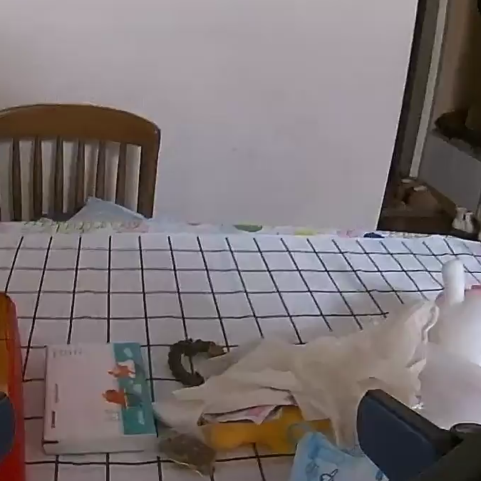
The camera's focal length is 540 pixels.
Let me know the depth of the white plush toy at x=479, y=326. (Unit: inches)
17.7

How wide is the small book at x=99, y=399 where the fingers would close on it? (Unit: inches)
3.3

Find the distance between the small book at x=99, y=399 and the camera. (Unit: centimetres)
40.8

